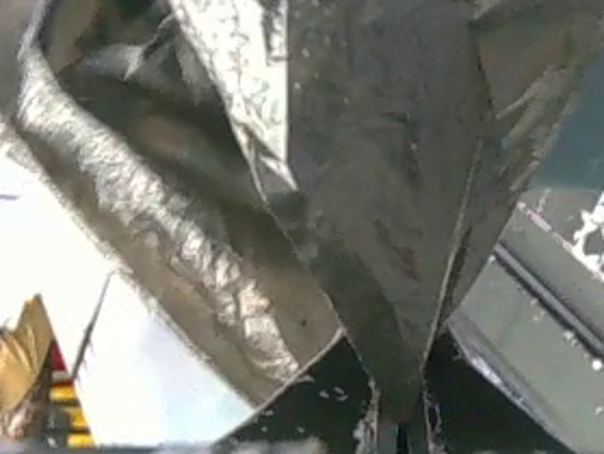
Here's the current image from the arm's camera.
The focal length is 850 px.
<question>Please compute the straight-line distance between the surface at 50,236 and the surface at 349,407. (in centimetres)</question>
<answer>56.8 cm</answer>
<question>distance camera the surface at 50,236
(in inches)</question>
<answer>24.8 in</answer>
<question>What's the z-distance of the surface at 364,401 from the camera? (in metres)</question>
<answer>0.097 m</answer>
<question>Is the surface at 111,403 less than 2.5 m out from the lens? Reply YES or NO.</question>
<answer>YES</answer>
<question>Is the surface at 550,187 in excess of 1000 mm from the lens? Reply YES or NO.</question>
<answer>NO</answer>
